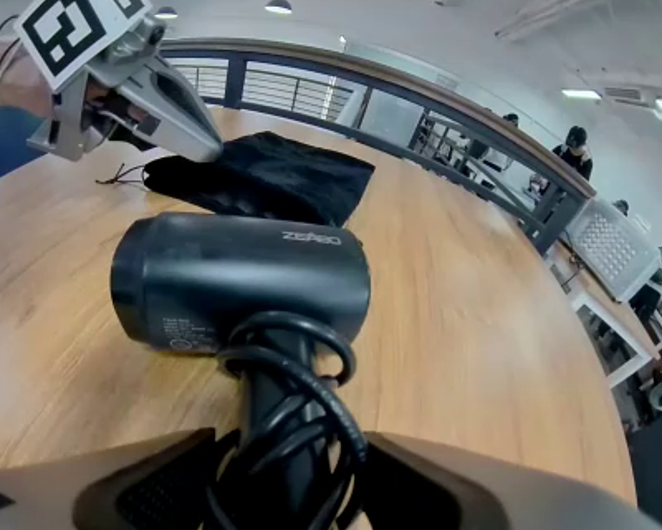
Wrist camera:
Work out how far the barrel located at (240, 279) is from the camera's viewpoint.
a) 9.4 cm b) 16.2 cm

a

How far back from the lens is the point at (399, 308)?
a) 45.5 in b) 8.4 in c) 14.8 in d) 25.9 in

b

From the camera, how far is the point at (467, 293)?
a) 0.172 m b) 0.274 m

b

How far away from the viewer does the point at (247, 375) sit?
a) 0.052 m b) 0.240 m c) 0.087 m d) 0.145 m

c

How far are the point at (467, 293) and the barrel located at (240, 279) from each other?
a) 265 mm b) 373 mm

a

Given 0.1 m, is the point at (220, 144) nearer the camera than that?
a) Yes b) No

b

